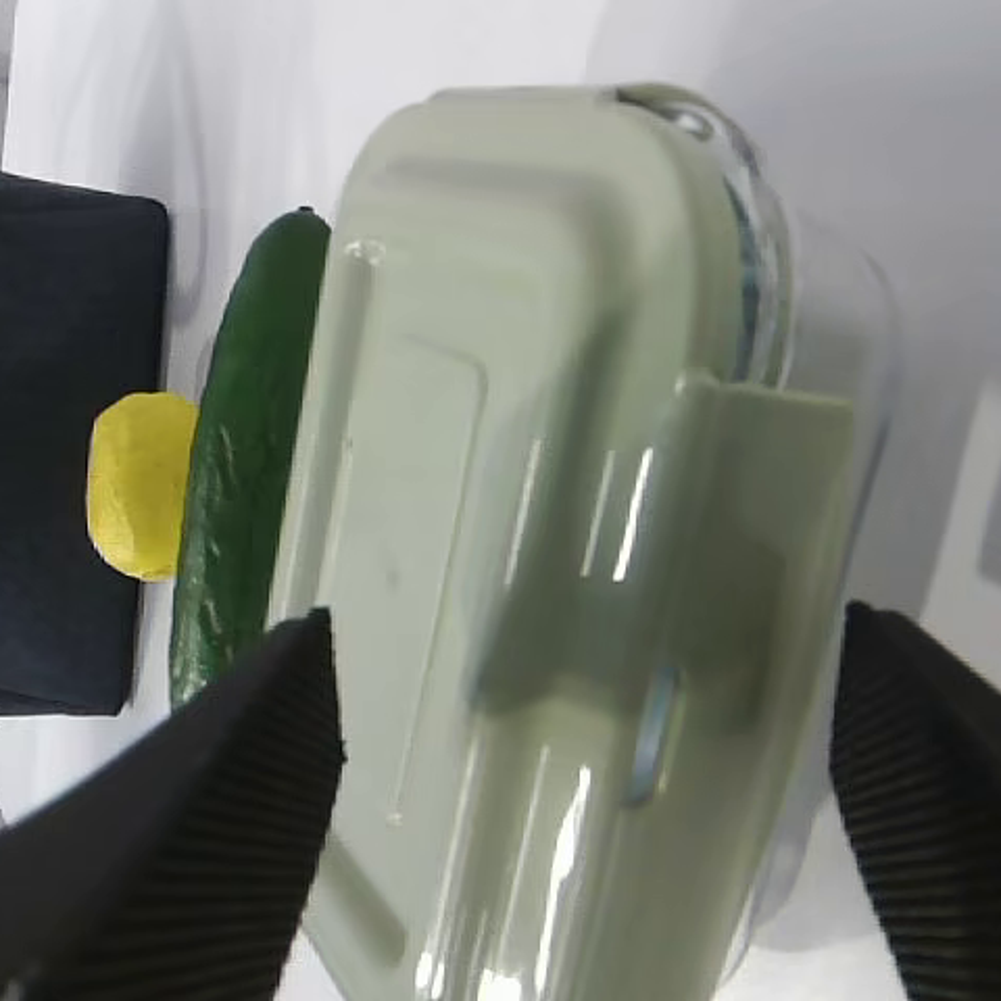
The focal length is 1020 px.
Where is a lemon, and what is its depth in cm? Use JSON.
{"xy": [142, 432], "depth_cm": 37.1}
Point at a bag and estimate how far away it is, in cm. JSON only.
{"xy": [40, 276], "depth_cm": 42.3}
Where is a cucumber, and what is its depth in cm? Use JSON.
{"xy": [263, 343], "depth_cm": 28.9}
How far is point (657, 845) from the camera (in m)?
0.13
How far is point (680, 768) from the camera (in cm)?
12.5
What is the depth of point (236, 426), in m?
0.29
